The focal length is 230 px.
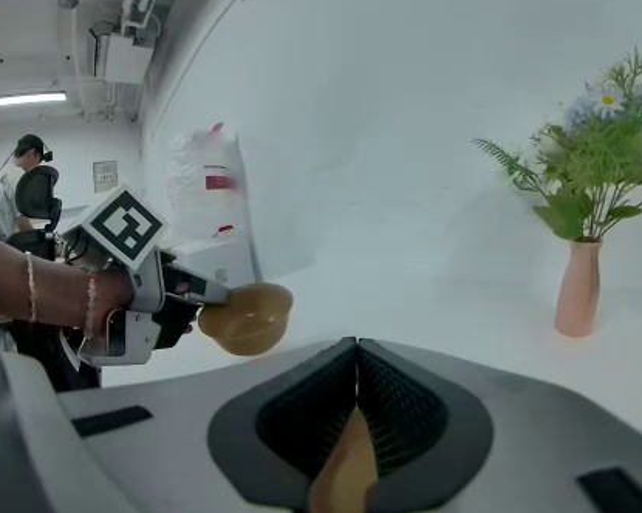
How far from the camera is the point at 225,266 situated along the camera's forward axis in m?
0.994

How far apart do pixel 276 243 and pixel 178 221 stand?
1.528 ft

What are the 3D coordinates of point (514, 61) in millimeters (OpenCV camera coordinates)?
(347, -357, 249)

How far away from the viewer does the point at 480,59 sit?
0.955 feet

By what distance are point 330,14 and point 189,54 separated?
65.04 inches

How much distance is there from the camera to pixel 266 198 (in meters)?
0.910

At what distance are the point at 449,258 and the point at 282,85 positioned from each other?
783 mm

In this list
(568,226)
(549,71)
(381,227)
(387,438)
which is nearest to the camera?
(387,438)

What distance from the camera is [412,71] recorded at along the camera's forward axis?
15.59 inches

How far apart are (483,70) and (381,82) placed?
0.788 ft

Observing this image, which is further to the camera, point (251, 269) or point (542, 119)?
point (251, 269)

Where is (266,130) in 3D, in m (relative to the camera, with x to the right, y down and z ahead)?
(-0.220, -0.476, 0.819)

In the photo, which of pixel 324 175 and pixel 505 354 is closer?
pixel 505 354

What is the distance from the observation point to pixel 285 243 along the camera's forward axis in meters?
0.885

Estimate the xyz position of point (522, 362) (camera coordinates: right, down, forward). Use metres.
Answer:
(0.232, 0.136, 0.209)

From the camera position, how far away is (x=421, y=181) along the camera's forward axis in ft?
1.518

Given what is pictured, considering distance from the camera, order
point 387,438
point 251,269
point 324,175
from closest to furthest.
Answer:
point 387,438, point 324,175, point 251,269

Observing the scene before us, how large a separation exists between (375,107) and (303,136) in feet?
0.892

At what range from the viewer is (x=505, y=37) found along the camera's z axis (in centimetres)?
24.0

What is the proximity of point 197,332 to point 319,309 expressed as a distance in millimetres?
237

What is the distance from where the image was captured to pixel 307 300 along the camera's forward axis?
0.510m

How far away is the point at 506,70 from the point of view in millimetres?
266

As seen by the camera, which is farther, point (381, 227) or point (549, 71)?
point (381, 227)
